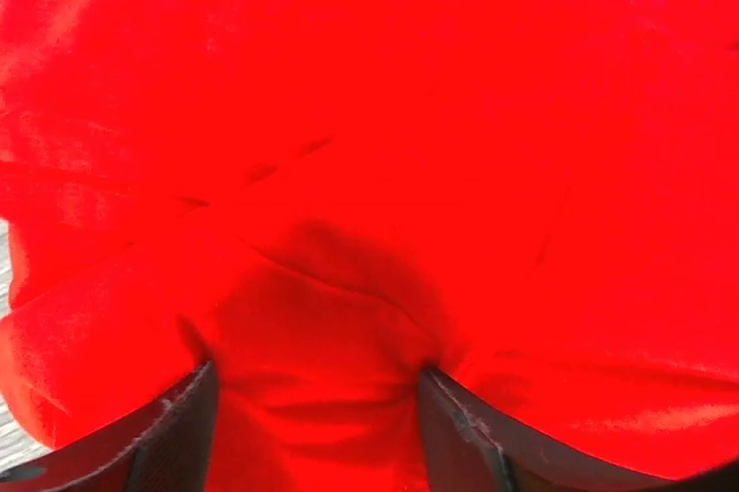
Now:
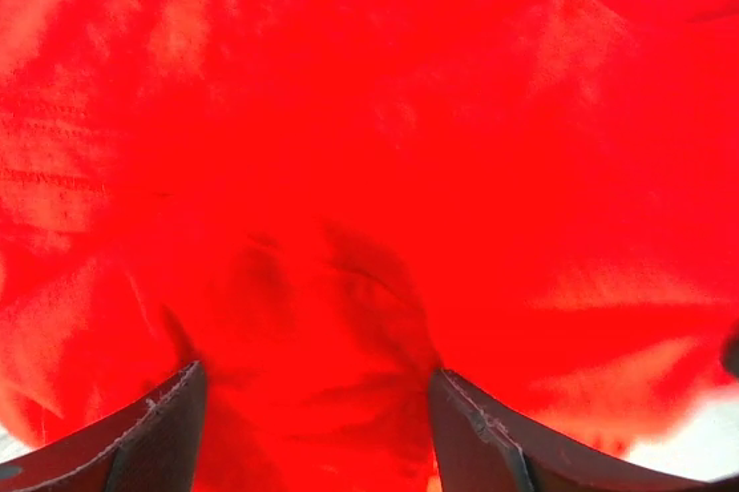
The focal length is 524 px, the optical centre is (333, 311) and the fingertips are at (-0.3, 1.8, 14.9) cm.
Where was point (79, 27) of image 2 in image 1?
[115, 26]
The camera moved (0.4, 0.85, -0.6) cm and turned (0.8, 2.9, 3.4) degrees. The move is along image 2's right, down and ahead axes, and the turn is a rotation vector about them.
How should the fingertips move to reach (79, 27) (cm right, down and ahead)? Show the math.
Match in image 1: (115, 26)
Lens distortion: too large to triangulate
Depth by eye ≈ 14.6 cm
Right of the camera ≈ -7.2 cm
Down from the camera ≈ -8.0 cm
From the fingertips = (right, down, depth) - fingertips = (-7.2, -8.0, 14.6) - (-0.3, 1.8, 14.9) = (-6.9, -9.8, -0.3) cm
Between the fingers? no
